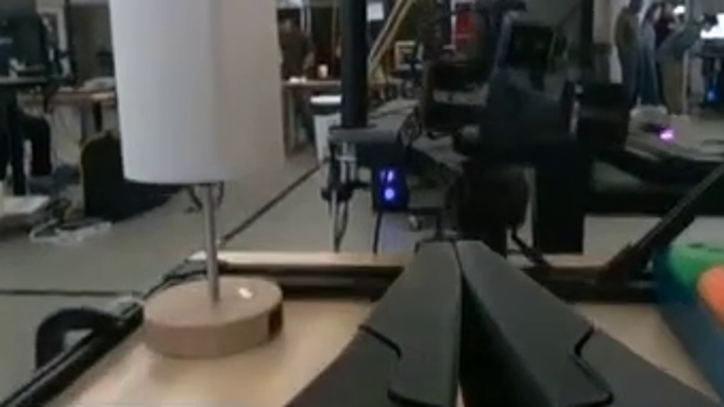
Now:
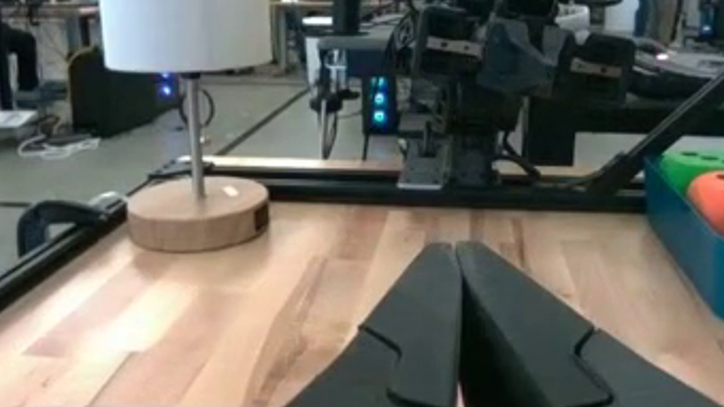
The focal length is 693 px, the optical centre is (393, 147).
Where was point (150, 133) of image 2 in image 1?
[160, 215]
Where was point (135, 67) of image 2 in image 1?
[152, 177]
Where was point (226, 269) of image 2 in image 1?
[242, 372]
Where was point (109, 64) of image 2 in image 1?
[128, 174]
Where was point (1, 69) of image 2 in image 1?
[15, 155]
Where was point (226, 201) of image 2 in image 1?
[241, 304]
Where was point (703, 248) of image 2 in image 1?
[715, 348]
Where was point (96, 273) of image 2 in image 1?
[115, 381]
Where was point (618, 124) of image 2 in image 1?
[628, 206]
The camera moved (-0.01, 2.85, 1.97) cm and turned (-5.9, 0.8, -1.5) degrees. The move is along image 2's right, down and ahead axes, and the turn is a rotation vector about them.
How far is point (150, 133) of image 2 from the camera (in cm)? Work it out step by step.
Same point in image 1: (160, 215)
Lens distortion: small
With the camera's turn undone = (160, 215) rotated by (5.9, -0.8, 1.5) degrees = (149, 137)
Parallax in y = 137 − 133 = 4 px, too small to triangulate
Estimated depth ≈ 474.2 cm
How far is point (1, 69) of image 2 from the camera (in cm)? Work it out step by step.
Same point in image 1: (15, 155)
Lens distortion: small
With the camera's turn undone = (15, 155) rotated by (5.9, -0.8, 1.5) degrees = (1, 73)
Parallax in y = 73 − 69 = 4 px, too small to triangulate
Estimated depth ≈ 435.2 cm
